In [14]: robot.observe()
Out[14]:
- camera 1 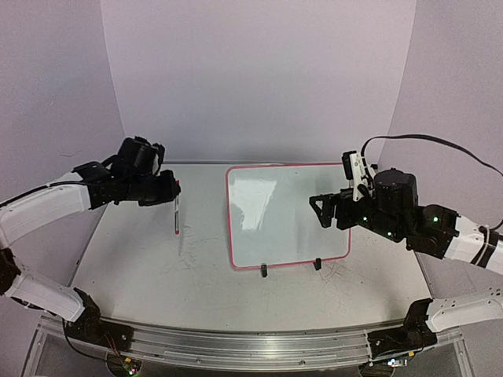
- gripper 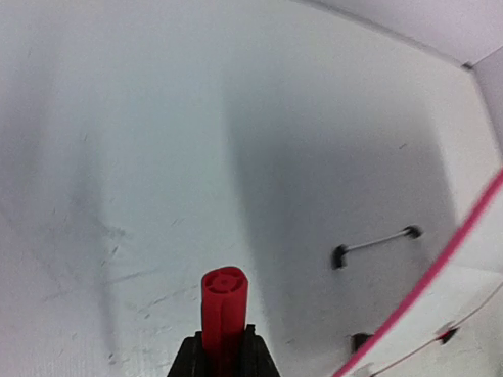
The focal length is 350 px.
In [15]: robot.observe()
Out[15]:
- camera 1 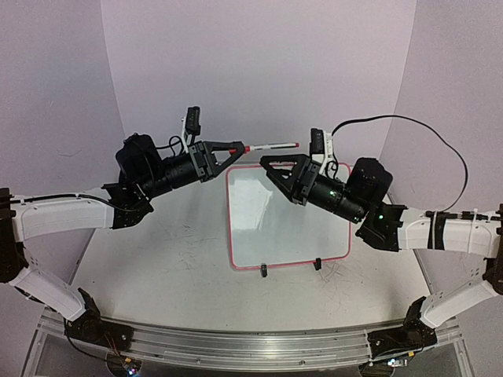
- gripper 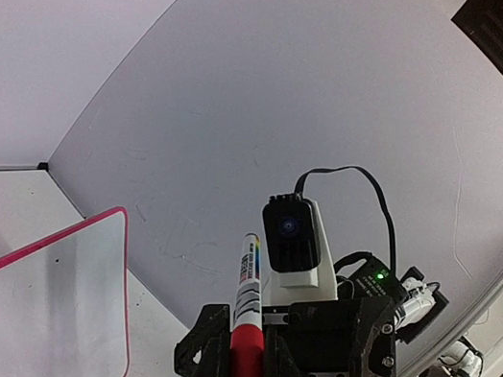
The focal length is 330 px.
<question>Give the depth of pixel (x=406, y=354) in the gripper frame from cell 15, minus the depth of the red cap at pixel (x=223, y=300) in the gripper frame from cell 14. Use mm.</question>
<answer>582</answer>
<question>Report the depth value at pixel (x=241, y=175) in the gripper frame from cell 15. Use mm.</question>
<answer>706</answer>
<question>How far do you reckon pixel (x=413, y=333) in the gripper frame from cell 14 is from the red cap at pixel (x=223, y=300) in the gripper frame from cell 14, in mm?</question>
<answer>245</answer>
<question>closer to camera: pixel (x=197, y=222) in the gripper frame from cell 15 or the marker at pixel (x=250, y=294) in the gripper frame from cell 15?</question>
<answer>marker at pixel (x=250, y=294) in the gripper frame from cell 15</answer>
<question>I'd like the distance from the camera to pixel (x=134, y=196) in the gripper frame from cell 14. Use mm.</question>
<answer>302</answer>
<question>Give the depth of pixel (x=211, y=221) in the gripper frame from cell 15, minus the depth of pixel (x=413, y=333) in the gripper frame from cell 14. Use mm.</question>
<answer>467</answer>
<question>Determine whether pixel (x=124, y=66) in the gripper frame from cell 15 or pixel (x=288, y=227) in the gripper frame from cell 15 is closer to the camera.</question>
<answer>pixel (x=288, y=227) in the gripper frame from cell 15</answer>
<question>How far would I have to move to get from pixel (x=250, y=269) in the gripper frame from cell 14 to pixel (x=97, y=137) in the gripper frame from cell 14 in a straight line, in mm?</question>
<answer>192</answer>
